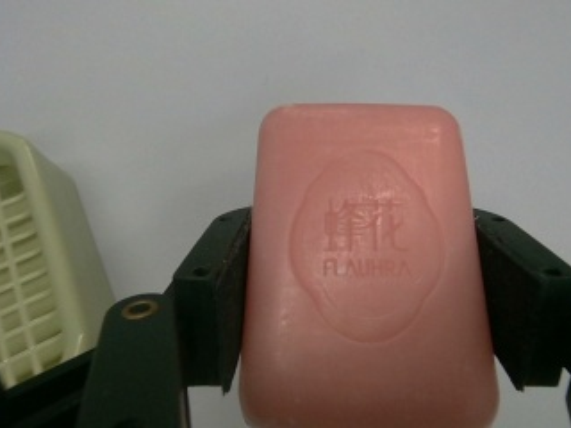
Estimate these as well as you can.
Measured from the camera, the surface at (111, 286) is 17.5cm away.
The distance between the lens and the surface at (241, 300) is 7.9cm.
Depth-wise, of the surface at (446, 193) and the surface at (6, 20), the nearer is the surface at (446, 193).
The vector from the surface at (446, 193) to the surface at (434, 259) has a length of 1.4cm.
